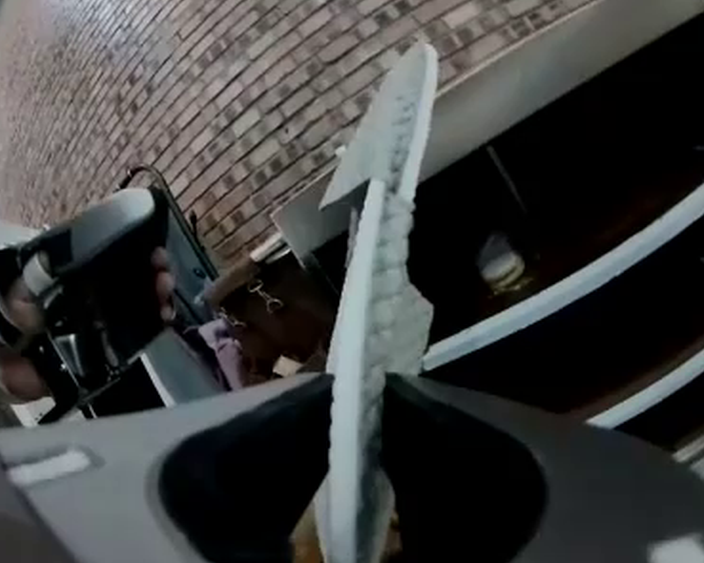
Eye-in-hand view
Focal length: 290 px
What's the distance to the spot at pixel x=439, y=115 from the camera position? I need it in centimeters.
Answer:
28.9 cm
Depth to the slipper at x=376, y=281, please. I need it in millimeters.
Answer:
104 mm
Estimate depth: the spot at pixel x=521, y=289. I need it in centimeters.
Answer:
42.9 cm
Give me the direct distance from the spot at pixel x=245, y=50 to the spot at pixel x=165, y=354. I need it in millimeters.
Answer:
928 mm
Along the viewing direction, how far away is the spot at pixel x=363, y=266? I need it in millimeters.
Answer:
103 mm
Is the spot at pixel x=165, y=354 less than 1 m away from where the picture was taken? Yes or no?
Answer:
Yes
